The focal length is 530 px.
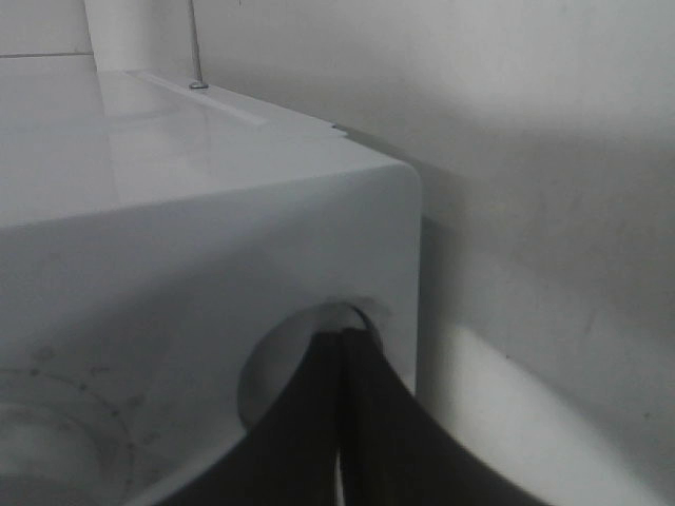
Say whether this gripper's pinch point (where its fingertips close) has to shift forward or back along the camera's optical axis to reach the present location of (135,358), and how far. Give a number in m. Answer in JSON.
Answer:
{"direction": "back", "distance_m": 0.027}

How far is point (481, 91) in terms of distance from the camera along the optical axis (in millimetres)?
111

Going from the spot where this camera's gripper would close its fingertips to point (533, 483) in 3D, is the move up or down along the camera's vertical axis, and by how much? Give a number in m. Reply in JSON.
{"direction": "down", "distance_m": 0.025}

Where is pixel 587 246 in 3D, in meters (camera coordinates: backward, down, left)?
(-0.096, 0.003, -0.045)

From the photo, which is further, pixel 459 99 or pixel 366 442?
pixel 459 99

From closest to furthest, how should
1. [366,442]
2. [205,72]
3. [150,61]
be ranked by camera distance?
[366,442], [205,72], [150,61]

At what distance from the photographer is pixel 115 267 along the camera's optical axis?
8.9cm

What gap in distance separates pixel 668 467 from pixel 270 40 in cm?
18.0

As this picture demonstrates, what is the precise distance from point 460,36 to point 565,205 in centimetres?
4.3

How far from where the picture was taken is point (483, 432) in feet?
0.425

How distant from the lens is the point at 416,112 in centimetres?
13.1

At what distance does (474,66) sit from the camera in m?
0.112

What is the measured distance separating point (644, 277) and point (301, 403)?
0.060m

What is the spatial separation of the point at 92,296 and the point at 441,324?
0.085m

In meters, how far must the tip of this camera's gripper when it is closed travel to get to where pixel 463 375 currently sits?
0.034

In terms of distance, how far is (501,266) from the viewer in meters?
0.115

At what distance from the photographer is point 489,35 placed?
0.107 m

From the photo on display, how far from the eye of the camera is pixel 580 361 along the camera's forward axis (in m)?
0.102

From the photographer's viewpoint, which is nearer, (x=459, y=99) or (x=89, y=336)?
(x=89, y=336)

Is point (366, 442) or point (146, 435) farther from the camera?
point (146, 435)

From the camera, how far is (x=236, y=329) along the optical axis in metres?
0.102

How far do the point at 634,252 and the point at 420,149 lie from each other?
0.188 ft

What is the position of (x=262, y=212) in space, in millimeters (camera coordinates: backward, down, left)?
(-100, -4, 14)

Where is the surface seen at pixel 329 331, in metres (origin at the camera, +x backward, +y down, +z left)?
(-0.113, 0.021, 0.002)

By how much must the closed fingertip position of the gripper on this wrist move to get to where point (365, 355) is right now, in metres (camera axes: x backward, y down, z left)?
(0.019, -0.007, -0.005)

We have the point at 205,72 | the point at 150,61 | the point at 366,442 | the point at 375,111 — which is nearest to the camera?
the point at 366,442
